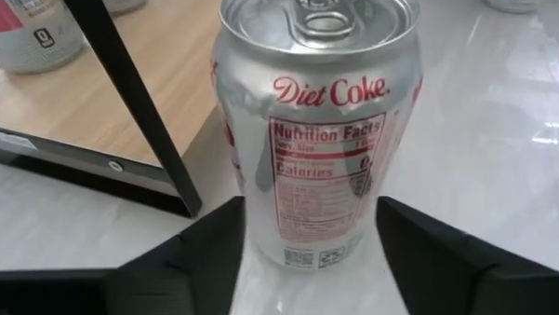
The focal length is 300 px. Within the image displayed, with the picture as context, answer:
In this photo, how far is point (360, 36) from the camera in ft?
0.268

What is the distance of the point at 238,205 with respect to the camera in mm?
97

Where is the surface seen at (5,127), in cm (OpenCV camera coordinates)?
(-15.9, -1.8, 17.6)

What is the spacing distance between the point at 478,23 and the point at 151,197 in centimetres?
36.4

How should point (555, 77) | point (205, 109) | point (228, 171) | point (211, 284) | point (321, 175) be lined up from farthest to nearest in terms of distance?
point (555, 77) → point (228, 171) → point (205, 109) → point (321, 175) → point (211, 284)

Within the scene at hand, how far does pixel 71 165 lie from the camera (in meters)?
0.196

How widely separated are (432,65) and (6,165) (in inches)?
14.06

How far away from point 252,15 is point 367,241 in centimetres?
13.6

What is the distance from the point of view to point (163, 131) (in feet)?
0.447

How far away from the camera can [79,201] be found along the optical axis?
19.8 cm

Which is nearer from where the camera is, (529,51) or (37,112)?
(37,112)

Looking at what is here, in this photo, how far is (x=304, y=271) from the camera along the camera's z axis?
0.163m

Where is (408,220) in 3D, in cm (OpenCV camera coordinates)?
(3.6, 1.8, 8.4)

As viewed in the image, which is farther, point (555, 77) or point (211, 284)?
point (555, 77)

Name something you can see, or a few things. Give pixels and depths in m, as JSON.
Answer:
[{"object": "Diet Coke can", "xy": [319, 127], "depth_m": 0.081}]

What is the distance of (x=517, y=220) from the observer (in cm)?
17.4

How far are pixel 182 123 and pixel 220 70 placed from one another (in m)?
0.093

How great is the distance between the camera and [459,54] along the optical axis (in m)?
0.285
